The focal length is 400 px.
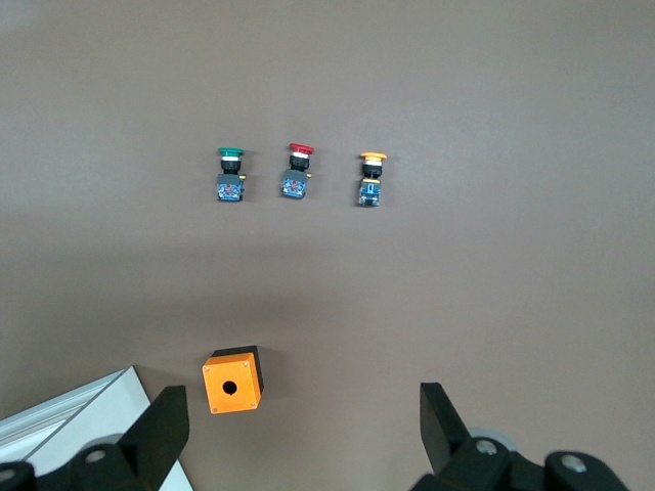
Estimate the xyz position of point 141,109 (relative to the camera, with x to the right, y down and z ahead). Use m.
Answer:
(-0.286, -0.209, 0.599)

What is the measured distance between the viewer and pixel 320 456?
0.673 m

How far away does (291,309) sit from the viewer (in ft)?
2.095

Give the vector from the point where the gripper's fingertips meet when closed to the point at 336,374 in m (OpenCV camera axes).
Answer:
(0.021, 0.151, 0.489)

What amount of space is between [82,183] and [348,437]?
0.597m

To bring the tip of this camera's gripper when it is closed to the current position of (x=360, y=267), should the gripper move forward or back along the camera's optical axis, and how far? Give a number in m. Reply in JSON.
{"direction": "forward", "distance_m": 0.465}

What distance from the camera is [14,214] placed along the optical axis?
0.621 metres

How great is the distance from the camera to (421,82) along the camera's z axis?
0.590 meters

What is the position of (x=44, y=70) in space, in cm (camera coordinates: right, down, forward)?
(-43.0, -26.7, 59.2)

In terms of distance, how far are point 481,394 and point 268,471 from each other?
1.263 feet

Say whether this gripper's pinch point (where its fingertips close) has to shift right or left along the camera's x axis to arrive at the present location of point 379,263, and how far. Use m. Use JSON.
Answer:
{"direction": "right", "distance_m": 0.089}

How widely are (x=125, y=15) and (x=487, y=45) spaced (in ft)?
1.765

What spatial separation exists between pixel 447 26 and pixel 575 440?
2.306 feet

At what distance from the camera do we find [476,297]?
2.077ft

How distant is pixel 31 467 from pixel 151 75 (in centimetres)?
61.3

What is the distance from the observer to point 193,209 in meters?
0.619

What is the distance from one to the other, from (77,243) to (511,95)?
28.05 inches

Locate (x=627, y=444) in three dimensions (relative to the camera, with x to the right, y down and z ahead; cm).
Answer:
(50.4, 33.4, 66.4)

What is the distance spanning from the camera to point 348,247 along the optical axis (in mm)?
624

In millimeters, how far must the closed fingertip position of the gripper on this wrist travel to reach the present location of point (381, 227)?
473

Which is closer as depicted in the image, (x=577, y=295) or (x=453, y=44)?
(x=453, y=44)

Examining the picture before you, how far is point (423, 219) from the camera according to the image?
617mm

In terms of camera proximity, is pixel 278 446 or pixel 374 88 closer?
pixel 374 88

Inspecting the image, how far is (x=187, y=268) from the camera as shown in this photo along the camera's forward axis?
0.631 metres
